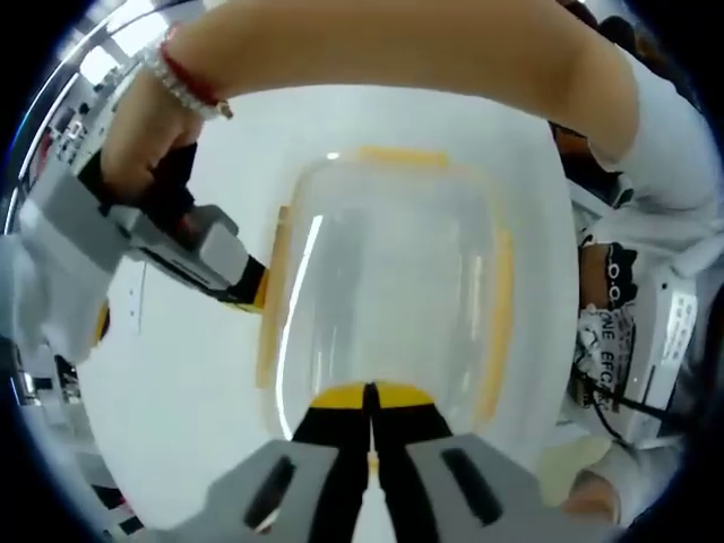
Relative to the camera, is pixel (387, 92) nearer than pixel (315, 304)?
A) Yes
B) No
B
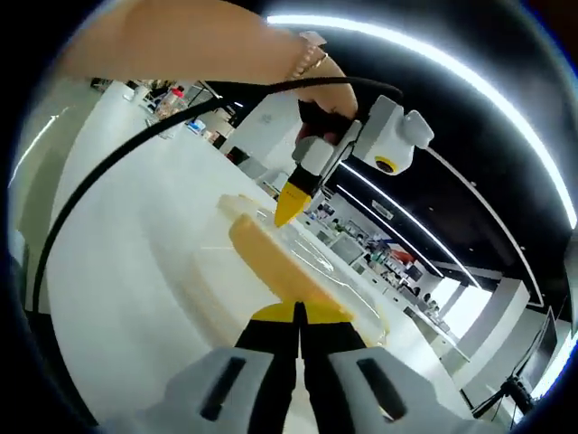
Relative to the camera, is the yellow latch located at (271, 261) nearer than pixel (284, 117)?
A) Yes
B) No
A
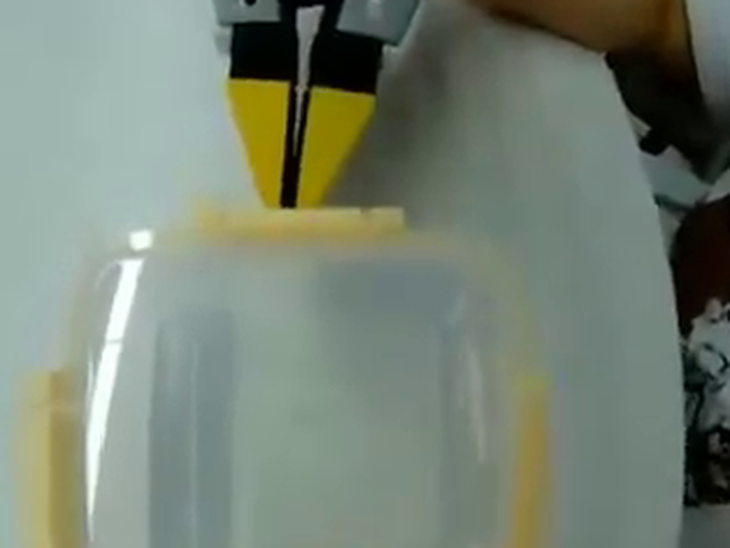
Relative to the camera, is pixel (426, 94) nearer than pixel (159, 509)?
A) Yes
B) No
B
